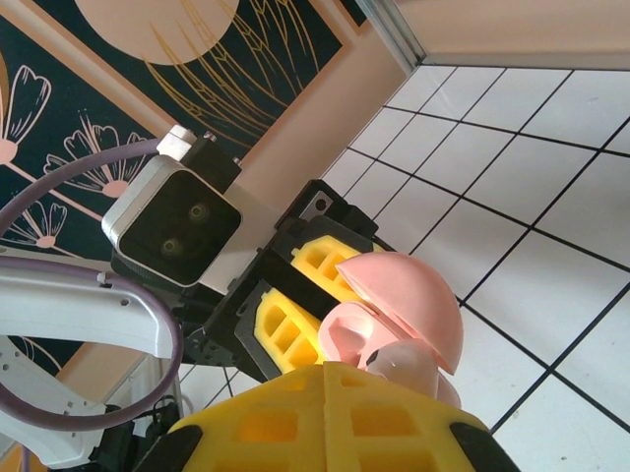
For this image, determine the depth of the spot at pixel 586,186. Report lengths in cm.
Answer: approximately 36.7 cm
For this image, determine the depth of the spot at pixel 470,115. Report lengths in cm.
Answer: approximately 53.8 cm
For this image, determine the depth of the spot at pixel 361,224. Report lengths in cm.
Answer: approximately 17.8 cm
